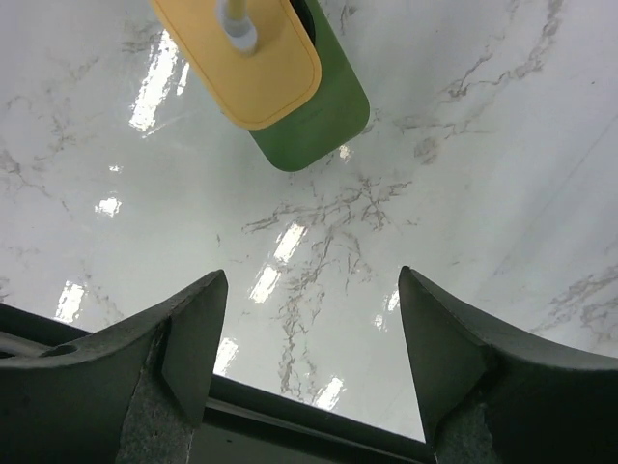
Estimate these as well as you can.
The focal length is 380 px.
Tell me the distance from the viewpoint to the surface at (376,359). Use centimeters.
23.3 cm
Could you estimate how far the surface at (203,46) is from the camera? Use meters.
0.087 m
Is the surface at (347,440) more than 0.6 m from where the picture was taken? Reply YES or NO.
NO
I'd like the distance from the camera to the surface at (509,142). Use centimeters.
18.9 cm
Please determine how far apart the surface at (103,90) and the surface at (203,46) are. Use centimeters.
9.6 cm
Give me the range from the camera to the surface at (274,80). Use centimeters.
9.2 cm
